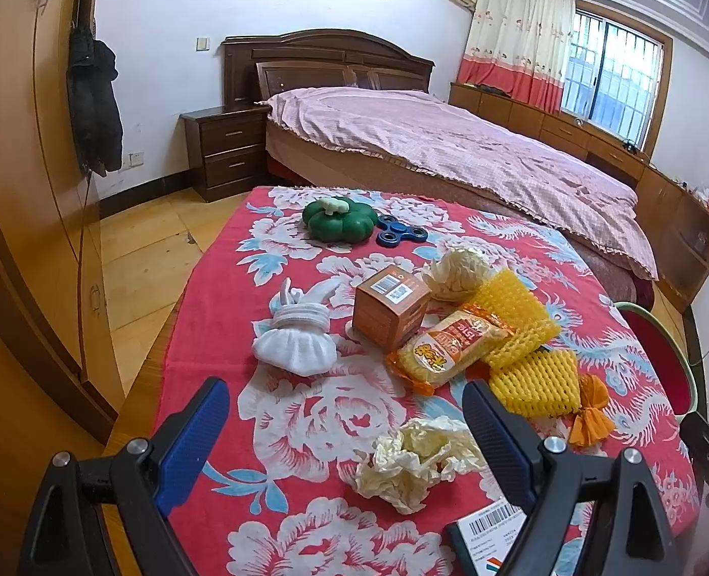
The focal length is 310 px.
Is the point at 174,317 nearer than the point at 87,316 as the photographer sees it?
Yes

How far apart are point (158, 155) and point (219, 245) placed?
5.662 feet

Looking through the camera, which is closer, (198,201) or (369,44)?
(198,201)

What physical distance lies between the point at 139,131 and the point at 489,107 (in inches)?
126.60

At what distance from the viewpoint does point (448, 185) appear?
0.95m

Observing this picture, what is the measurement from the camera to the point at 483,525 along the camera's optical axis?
0.431 feet

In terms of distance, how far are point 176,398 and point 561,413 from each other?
299 millimetres

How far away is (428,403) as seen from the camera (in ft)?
0.72

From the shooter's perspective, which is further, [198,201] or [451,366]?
[198,201]

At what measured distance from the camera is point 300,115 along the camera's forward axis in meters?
1.43

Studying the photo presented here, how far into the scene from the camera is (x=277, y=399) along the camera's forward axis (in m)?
0.21

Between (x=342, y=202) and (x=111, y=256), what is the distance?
1.42 meters

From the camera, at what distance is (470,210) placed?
503 millimetres

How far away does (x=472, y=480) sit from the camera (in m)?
0.17

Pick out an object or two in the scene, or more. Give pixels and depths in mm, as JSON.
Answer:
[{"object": "crumpled paper wad", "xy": [415, 459], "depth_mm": 139}, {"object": "desk", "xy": [301, 558], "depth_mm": 126}]

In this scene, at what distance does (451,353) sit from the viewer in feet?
0.73

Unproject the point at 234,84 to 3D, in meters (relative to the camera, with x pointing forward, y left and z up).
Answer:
(1.564, 0.753, 1.300)

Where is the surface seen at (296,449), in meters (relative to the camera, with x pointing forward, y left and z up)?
(0.183, 0.038, -0.106)
